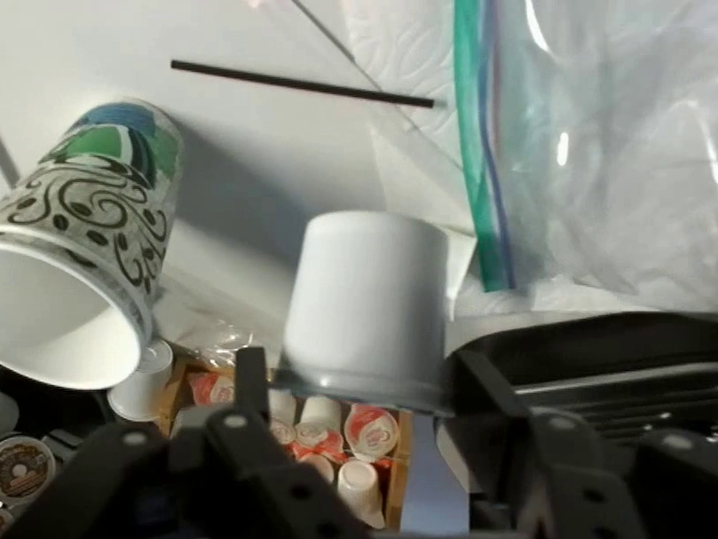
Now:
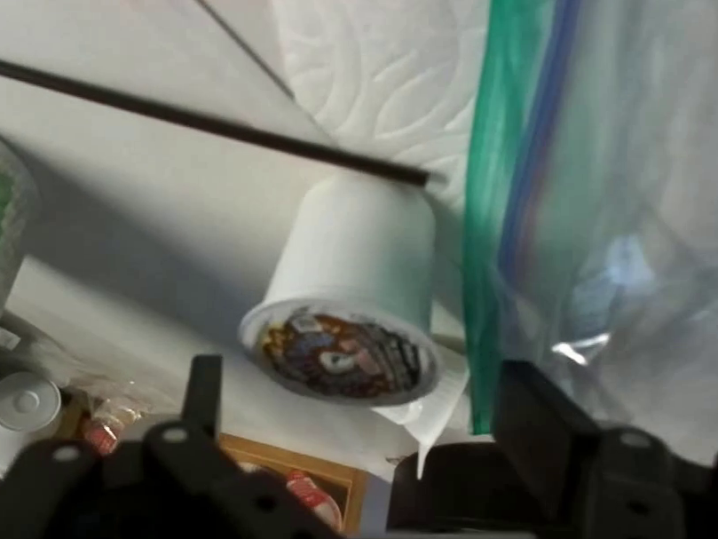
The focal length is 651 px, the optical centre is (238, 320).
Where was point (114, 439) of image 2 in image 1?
[216, 378]
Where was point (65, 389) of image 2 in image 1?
[175, 344]
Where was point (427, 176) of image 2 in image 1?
[433, 100]
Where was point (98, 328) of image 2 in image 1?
[209, 275]
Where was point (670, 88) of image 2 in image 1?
[552, 24]
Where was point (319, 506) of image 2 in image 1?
[378, 414]
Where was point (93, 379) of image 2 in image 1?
[199, 326]
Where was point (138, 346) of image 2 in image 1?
[238, 286]
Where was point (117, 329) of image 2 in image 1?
[223, 272]
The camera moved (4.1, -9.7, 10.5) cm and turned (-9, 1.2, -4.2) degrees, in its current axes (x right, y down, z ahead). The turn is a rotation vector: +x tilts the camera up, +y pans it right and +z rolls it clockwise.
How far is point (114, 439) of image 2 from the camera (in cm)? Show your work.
In image 1: (216, 378)
Lens distortion: small
With the camera's turn undone = (216, 378) rotated by (9, -1.2, 4.2) degrees = (202, 273)
Disparity in y = 273 - 439 = -166 px
Pixels from centre = 273 - 320 = -47 px
Depth = (focal length * move down - pixels from centre * move ahead) / disparity = (651 * (-9.7) - (-47) * 10.5) / (-166) = (-6314.7 - (-493.5)) / (-166) = -5821.2 / (-166) = 35.1 cm
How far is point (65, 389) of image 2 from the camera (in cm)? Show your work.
In image 1: (175, 344)
Lens distortion: small
With the camera's turn undone = (175, 344) rotated by (9, -1.2, 4.2) degrees = (163, 236)
Disparity in y = 236 - 389 = -153 px
Pixels from centre = 236 - 320 = -84 px
Depth = (focal length * move down - pixels from centre * move ahead) / disparity = (651 * (-9.7) - (-84) * 10.5) / (-153) = (-6314.7 - (-882)) / (-153) = -5432.7 / (-153) = 35.5 cm
